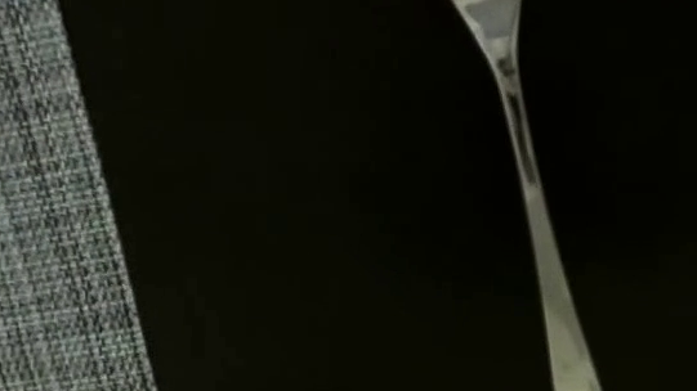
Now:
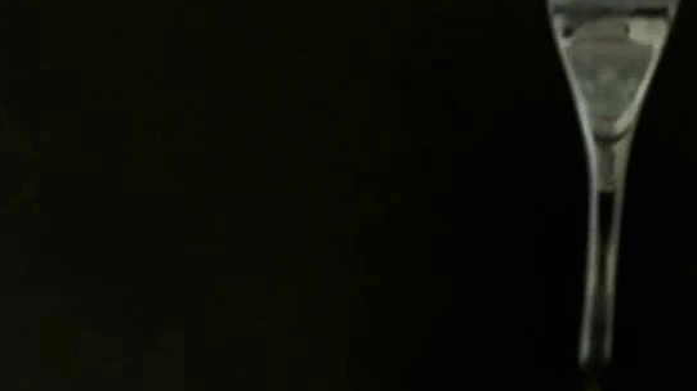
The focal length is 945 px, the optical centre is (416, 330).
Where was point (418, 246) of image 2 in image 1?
[472, 235]
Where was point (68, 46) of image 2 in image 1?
[230, 133]
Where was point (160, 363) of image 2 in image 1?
[311, 329]
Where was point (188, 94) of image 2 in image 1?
[312, 154]
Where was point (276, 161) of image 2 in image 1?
[374, 191]
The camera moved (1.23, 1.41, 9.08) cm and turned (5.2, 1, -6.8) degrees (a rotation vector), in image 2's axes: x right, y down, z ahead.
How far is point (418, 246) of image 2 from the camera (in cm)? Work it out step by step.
In image 1: (472, 235)
Lens distortion: small
With the camera's turn undone = (472, 235) rotated by (-5.2, -1, 6.8) degrees = (461, 327)
Parallax in y = 327 - 246 = 81 px
Pixels from centre = 327 - 330 = -3 px
Depth = (focal length * move down - pixels from centre * move ahead) / parallax = (945 * 1.41 - (-3) * 9.08) / 81 = (1332.45 - (-27.24)) / 81 = 1359.69 / 81 = 16.8 cm
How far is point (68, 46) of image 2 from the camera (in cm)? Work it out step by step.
In image 1: (230, 133)
Lens distortion: small
With the camera's turn undone = (230, 133) rotated by (-5.2, -1, 6.8) degrees = (235, 199)
Parallax in x = 235 - 68 = 167 px
Pixels from centre = 235 - 416 = -181 px
Depth = (focal length * move right - pixels from centre * move ahead) / parallax = (945 * 1.23 - (-181) * 9.08) / 167 = (1162.35 - (-1643.48)) / 167 = 2805.83 / 167 = 16.8 cm
